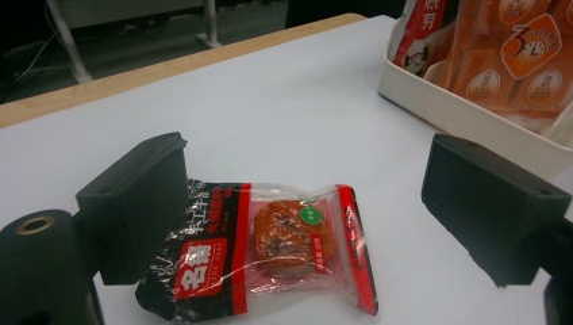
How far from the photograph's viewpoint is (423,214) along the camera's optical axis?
259 millimetres

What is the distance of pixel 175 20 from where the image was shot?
2088mm

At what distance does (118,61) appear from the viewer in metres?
1.63

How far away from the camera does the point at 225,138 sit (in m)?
0.30

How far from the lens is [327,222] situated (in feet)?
0.74

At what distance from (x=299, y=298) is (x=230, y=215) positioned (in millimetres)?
77

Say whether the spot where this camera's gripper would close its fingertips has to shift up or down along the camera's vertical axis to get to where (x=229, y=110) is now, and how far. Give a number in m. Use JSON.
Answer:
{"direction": "up", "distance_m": 0.066}

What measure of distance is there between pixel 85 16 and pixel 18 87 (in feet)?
1.53

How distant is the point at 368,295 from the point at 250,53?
0.37 m

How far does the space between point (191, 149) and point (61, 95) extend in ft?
0.66

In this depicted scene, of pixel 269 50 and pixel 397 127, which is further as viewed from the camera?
pixel 269 50

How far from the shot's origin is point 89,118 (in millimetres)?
303

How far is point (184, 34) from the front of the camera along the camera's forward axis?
195.3 centimetres

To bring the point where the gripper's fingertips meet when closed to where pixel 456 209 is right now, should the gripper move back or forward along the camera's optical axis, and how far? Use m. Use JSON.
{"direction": "back", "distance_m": 0.030}

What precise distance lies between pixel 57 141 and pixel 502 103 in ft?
1.52

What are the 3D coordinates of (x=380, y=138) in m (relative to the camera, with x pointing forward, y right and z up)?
(0.330, 0.107, 0.026)

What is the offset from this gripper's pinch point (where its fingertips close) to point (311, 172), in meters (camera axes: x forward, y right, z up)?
(0.168, 0.015, -0.004)

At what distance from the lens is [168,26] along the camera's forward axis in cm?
201.9

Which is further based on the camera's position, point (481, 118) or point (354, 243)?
point (481, 118)

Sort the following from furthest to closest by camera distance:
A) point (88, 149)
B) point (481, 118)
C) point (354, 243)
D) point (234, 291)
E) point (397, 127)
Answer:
point (397, 127) → point (481, 118) → point (88, 149) → point (354, 243) → point (234, 291)

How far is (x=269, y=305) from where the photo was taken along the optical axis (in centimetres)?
19.1

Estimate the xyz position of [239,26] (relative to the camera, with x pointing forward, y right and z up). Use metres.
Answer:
(2.108, -0.327, 0.977)

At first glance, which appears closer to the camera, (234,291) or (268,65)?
(234,291)

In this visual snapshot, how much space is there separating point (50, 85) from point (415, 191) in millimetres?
1758

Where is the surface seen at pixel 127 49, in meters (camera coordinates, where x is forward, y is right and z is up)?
(1.741, -0.943, 0.673)

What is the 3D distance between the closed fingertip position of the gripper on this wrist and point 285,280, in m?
0.11

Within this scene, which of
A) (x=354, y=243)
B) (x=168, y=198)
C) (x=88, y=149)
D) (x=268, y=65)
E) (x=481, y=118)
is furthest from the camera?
(x=268, y=65)
